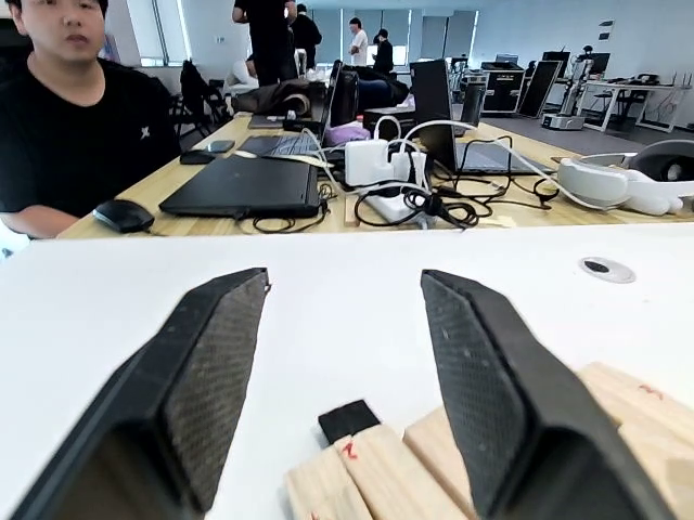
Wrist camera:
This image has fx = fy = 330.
Say the depth of the point at (x=310, y=209). (Unit: m) 0.540 m
Can you tell me whether the point at (x=356, y=358) or the point at (x=39, y=226) is closer to the camera? the point at (x=356, y=358)
Judge whether the point at (x=360, y=347) lies more than 0.4 m away from the camera. Reply YES or NO. NO
If you measured from the camera, would the point at (x=68, y=310) or the point at (x=29, y=198) be closer? the point at (x=68, y=310)
Work out how far the point at (x=388, y=148) is from the camera's viewpoint. (Unit: m) 0.595 m
